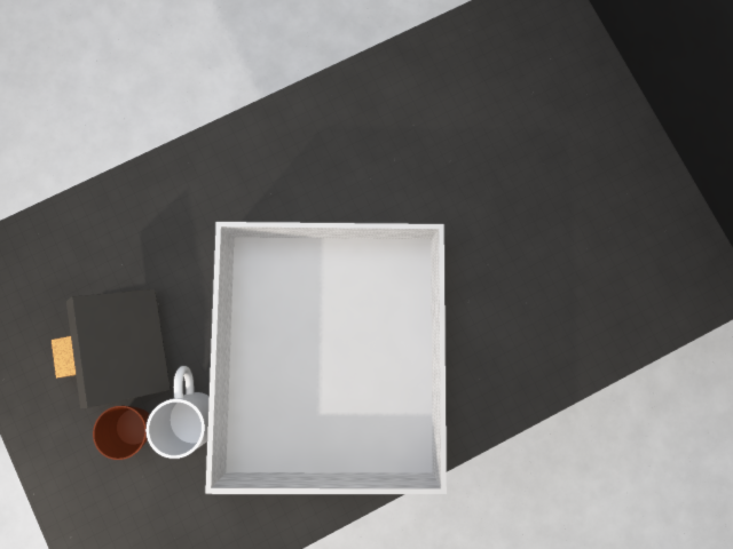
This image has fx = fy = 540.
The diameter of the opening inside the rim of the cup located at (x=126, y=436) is 6.0 centimetres.
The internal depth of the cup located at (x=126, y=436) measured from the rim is 4.3 centimetres.
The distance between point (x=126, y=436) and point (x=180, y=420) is 7.0 centimetres.
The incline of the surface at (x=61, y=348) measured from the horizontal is 0 degrees.
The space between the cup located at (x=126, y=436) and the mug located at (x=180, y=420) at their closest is 1.1 centimetres.
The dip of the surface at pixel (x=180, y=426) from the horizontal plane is 0 degrees.
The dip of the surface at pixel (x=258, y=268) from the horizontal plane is 0 degrees.
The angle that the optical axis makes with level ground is 84 degrees.
